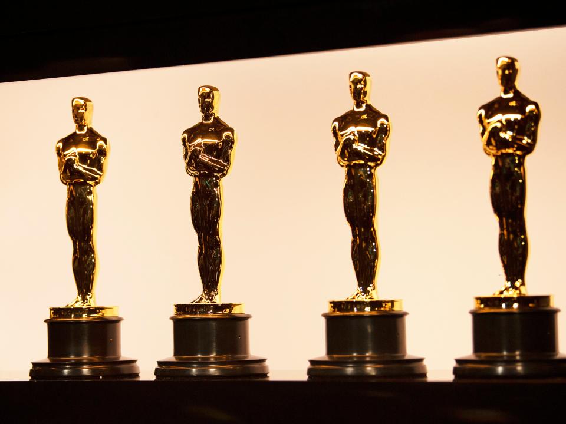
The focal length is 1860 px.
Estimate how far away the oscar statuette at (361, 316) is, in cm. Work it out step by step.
Edge pixels: (367, 72), (365, 378)
Actual span ≈ 33.9 cm
Span in the image = √((367 - 365)² + (378 - 72)²) = 306 px
Distance = focal length · actual span / span in the image = 1860 · 33.9 / 306 = 206.1 cm
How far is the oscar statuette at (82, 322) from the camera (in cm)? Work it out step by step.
Edge pixels: (85, 98), (84, 379)
Actual span ≈ 32.8 cm
Span in the image = √((85 - 84)² + (379 - 98)²) = 281 px
Distance = focal length · actual span / span in the image = 1860 · 32.8 / 281 = 217.1 cm
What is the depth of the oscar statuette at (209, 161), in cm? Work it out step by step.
Edge pixels: (212, 86), (210, 377)
Actual span ≈ 33.1 cm
Span in the image = √((212 - 210)² + (377 - 86)²) = 291 px
Distance = focal length · actual span / span in the image = 1860 · 33.1 / 291 = 211.6 cm
